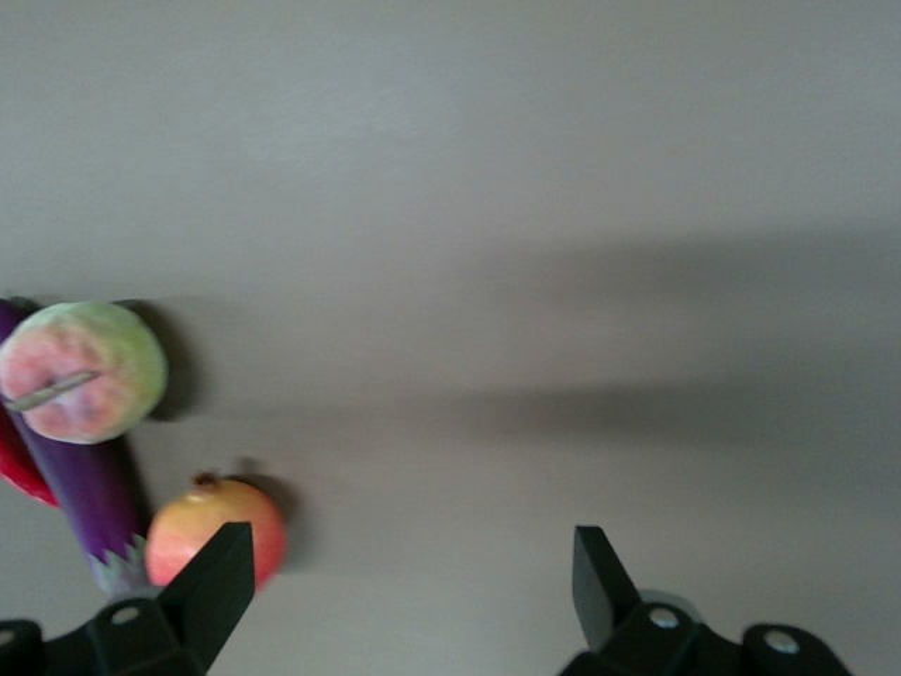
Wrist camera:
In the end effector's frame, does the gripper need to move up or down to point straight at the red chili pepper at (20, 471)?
down

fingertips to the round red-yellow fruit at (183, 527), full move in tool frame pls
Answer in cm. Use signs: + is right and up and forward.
[-14.4, -6.5, 14.3]

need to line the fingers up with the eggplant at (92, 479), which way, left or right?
left

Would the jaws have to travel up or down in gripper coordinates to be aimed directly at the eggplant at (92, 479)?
down

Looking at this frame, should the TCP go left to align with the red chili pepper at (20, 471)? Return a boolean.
True

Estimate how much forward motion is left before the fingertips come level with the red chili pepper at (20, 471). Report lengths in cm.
19.8

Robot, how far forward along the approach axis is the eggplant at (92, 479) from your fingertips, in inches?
7.3

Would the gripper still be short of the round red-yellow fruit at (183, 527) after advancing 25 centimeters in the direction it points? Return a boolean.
False

